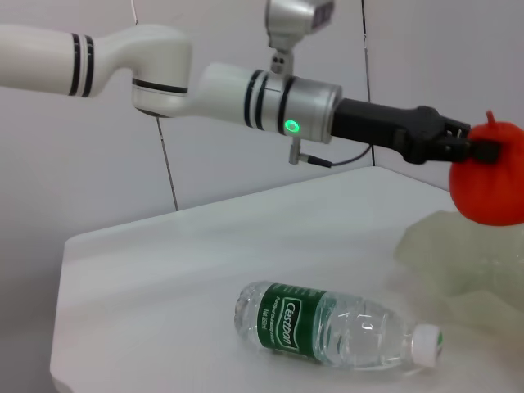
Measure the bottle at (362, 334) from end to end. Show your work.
Real span ≈ 17.8 cm
Edge pixels: (235, 309), (440, 350)
Span in the image = √((440 − 235)² + (350 − 309)²) = 209 px
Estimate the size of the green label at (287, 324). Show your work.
Real span ≈ 5.5 cm
Edge pixels: (283, 350), (294, 286)
Span in the image = √((294 − 283)² + (350 − 286)²) = 65 px
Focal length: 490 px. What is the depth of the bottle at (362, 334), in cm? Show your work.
Depth = focal length × real span / span in the image = 490 × 17.8 / 209 = 41.7 cm
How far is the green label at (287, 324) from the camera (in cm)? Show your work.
Depth = focal length × real span / span in the image = 490 × 5.5 / 65 = 41.5 cm
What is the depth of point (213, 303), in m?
0.564
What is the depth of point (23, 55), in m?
0.421
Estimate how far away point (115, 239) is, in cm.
79.6
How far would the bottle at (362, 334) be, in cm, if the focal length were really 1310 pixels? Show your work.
Depth = focal length × real span / span in the image = 1310 × 17.8 / 209 = 111.6 cm
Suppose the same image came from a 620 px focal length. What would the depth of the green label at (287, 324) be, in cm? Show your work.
Depth = focal length × real span / span in the image = 620 × 5.5 / 65 = 52.5 cm
